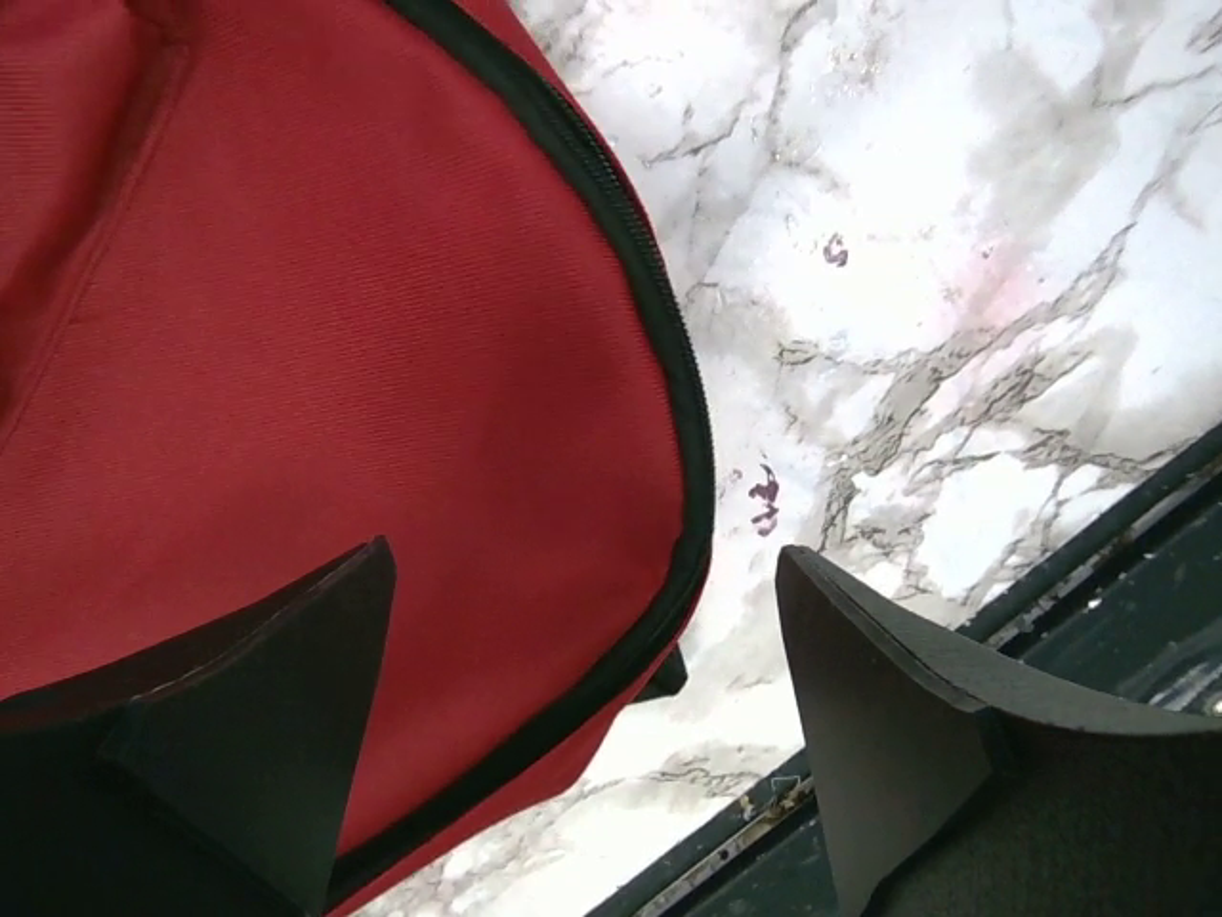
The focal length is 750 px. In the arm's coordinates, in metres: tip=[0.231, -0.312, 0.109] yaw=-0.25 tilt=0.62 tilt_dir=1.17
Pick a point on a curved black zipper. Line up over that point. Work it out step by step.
Curved black zipper: at (537, 104)
Where the gripper would land: (573, 508)
Gap right in the image ≈ -0.007 m
Gap up in the image ≈ 0.091 m
Image right, in the arm's axes = (cos(yaw), sin(yaw)) = (cos(-0.25), sin(-0.25)) = (0.969, -0.247)
Image up, in the arm's axes = (-sin(yaw), cos(yaw)) = (0.247, 0.969)
Move = gap right × image right + gap up × image up = -0.007 × (0.969, -0.247) + 0.091 × (0.247, 0.969) = (0.016, 0.090) m
New position = tip + move = (0.231, -0.312) + (0.016, 0.090) = (0.247, -0.222) m
Length of the move = √(0.016² + 0.090²) = 0.091 m
Lined up to begin with (within 0.02 m)? 0.091 ≥ 0.02, so no
